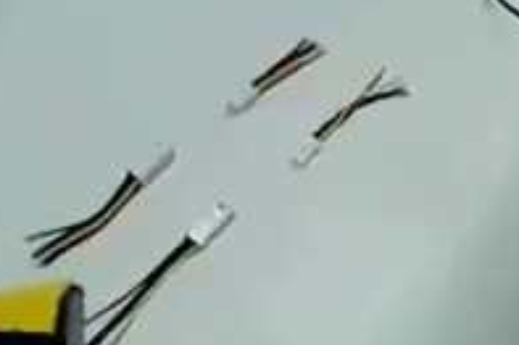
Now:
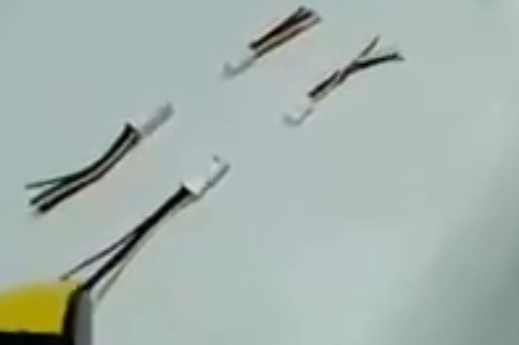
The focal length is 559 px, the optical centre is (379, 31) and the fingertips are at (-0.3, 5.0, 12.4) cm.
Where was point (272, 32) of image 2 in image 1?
[275, 67]
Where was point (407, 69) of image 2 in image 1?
[412, 103]
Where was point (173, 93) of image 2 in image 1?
[175, 136]
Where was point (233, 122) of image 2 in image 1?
[237, 165]
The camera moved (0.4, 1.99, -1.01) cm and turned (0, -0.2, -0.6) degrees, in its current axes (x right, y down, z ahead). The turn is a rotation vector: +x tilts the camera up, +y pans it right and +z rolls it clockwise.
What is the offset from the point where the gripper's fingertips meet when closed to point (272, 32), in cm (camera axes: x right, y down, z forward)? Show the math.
Match in image 1: (275, 67)
Lens distortion: small
With the camera's turn undone = (275, 67) rotated by (0, 0.2, 0.6) degrees = (277, 66)
Shift in y = 66 - 32 = 34 px
Pixels from centre = 66 - 31 = 35 px
Depth = (focal length * move down - pixels from centre * move ahead) / shift = (559 * 1.99 - 35 * (-1.01)) / 34 = (1112.41 - (-35.35)) / 34 = 1147.76 / 34 = 33.8 cm
Right of the camera = (x - centre x) * depth / focal length = (272 - 379) * 33.8 / 559 = -6.5 cm
Down from the camera = (y - centre y) * depth / focal length = (32 - 31) * 33.8 / 559 = 0.1 cm
From the fingertips = (right, down, depth) - fingertips = (-6.5, 0.1, 33.8) - (-0.3, 5.0, 12.4) = (-6.2, -4.9, 21.4) cm
Between the fingers? no
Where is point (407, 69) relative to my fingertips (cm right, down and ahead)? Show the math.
Match in image 1: (412, 103)
Lens distortion: small
With the camera's turn undone = (412, 103) rotated by (0, 0.2, 0.6) degrees = (413, 103)
Shift in y = 103 - 69 = 34 px
Pixels from centre = 103 - 31 = 72 px
Depth = (focal length * move down - pixels from centre * move ahead) / shift = (559 * 1.99 - 72 * (-1.01)) / 34 = (1112.41 - (-72.72)) / 34 = 1185.13 / 34 = 34.9 cm
Right of the camera = (x - centre x) * depth / focal length = (407 - 379) * 34.9 / 559 = 1.7 cm
Down from the camera = (y - centre y) * depth / focal length = (69 - 31) * 34.9 / 559 = 2.4 cm
From the fingertips = (right, down, depth) - fingertips = (1.7, 2.4, 34.9) - (-0.3, 5.0, 12.4) = (2.0, -2.6, 22.5) cm
Between the fingers? no
